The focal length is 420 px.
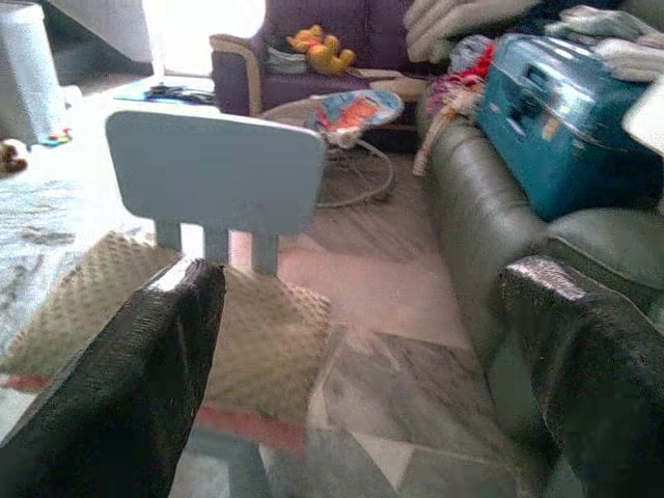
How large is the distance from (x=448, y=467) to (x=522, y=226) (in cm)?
52.9

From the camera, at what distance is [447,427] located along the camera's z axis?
0.970m

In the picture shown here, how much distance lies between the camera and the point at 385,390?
40.68 inches

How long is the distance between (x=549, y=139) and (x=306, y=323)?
0.613 metres

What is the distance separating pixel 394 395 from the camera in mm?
1025

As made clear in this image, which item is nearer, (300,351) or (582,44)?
(300,351)

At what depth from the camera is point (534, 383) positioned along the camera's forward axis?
90 mm

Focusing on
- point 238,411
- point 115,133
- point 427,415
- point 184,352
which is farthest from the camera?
point 427,415

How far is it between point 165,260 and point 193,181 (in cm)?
14.7

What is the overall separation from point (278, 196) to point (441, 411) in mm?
661

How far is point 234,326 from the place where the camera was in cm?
61.9

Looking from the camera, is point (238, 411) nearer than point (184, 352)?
No

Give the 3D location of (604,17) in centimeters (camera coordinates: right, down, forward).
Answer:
(62.0, -52.7, 98.1)

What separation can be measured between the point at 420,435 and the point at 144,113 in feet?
2.790

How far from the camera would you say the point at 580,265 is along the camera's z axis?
661 mm

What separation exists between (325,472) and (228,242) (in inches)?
20.25

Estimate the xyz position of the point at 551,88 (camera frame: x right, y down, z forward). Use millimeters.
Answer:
(441, -320, 865)

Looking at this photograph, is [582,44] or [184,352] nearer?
[184,352]

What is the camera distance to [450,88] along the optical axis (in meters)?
1.469

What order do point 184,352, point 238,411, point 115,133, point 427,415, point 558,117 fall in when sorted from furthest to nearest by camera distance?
point 427,415
point 558,117
point 115,133
point 238,411
point 184,352

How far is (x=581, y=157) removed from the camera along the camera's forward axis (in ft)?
2.445

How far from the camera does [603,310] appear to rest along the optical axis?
72 millimetres

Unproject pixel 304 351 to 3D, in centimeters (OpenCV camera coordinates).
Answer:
(-4.4, 15.1, 60.1)
